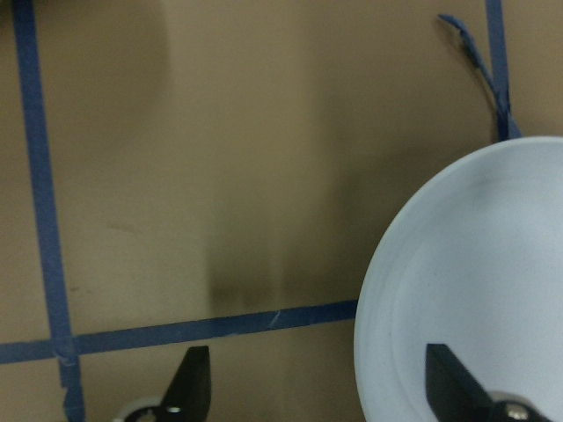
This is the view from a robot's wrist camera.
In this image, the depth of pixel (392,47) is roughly 8.6 inches.
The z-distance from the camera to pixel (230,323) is 8.1 inches.
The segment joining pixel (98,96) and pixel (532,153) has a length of 8.5 inches.
